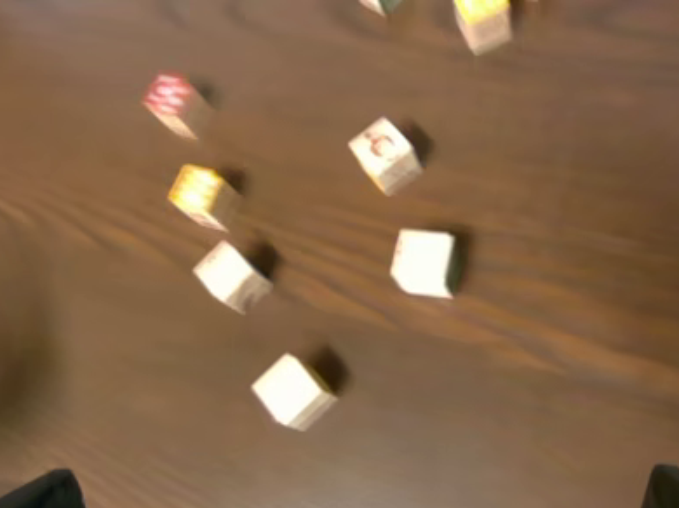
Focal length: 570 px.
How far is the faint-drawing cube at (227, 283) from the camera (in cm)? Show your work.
Physical size ~ 3.1 cm
Endpoints: (215, 296), (248, 263)
Size in pixels = sqrt((248 - 215)**2 + (296 - 263)**2) = 47 px
Distance = focal length * physical size / size in pixels = 570 * 3.1 / 47 = 37.6 cm
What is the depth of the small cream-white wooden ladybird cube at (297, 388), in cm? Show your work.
Physical size ~ 3.6 cm
Endpoints: (271, 415), (314, 372)
Size in pixels = sqrt((314 - 271)**2 + (415 - 372)**2) = 61 px
Distance = focal length * physical size / size in pixels = 570 * 3.6 / 61 = 33.6 cm
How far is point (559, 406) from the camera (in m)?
0.31
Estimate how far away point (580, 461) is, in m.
0.30
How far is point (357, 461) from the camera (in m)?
0.34
